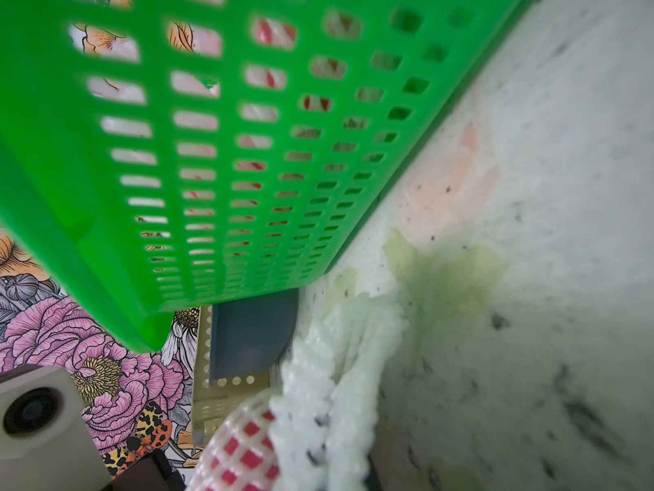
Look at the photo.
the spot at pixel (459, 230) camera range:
7.6 centimetres
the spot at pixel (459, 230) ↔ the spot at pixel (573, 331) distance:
3.3 centimetres
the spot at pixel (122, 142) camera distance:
5.9 centimetres
